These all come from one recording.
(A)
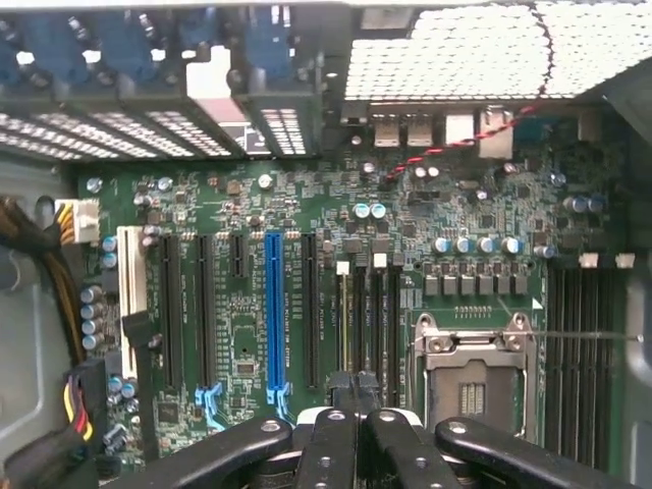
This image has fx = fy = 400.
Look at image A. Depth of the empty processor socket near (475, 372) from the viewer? 0.236 m.
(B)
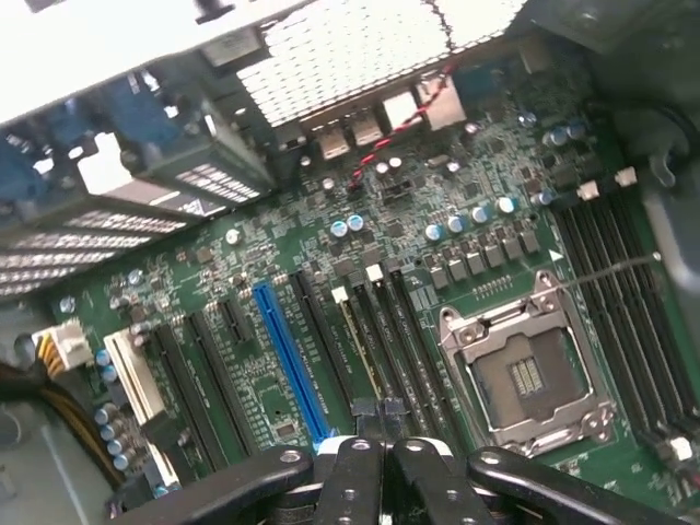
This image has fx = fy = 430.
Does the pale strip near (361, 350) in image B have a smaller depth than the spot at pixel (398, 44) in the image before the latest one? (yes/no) No.
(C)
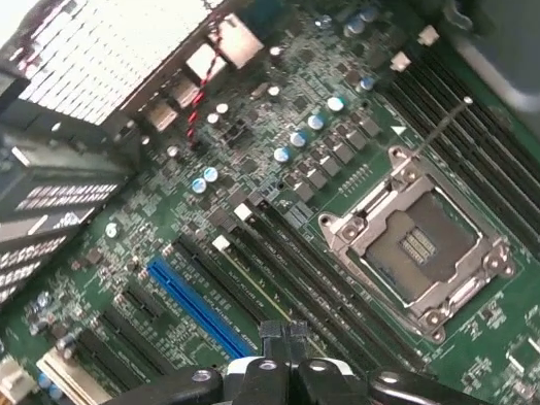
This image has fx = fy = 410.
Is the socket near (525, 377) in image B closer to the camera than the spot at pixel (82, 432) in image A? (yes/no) No.
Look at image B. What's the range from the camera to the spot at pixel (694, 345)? 0.233 m.
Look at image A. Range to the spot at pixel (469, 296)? 0.238 m.
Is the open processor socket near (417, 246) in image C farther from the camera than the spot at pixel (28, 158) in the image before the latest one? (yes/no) Yes.
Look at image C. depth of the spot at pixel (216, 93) 0.232 m.
